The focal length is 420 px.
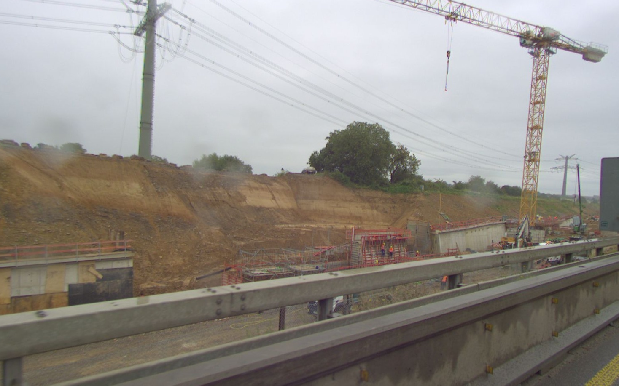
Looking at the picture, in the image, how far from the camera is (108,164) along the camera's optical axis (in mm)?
56996

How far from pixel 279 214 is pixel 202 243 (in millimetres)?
21156

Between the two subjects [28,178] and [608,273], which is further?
[28,178]

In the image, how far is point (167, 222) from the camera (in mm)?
53859

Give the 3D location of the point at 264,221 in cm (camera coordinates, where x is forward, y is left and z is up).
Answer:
(6957, 760, -466)

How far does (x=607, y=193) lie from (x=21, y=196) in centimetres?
4254

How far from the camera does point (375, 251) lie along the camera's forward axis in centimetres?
5679

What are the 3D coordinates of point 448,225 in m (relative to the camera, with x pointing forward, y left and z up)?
(70.38, -23.10, -5.23)

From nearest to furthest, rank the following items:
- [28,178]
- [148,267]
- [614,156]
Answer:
[614,156], [28,178], [148,267]

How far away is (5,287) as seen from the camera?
29265 mm

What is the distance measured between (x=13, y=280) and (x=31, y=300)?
6.29ft

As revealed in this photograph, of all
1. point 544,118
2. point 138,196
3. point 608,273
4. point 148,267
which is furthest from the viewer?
point 544,118

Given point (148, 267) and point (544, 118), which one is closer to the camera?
point (148, 267)

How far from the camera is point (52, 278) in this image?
3121 cm

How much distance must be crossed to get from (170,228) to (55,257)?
72.6ft

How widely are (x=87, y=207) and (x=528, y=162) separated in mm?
63954

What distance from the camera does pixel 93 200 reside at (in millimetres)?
51138

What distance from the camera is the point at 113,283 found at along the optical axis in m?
33.9

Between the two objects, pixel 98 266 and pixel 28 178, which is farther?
pixel 28 178

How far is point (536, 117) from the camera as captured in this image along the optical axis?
225 ft

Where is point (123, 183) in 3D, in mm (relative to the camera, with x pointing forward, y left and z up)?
(56052, 25246, 1203)

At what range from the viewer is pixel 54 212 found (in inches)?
1463

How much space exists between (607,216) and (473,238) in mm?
69148
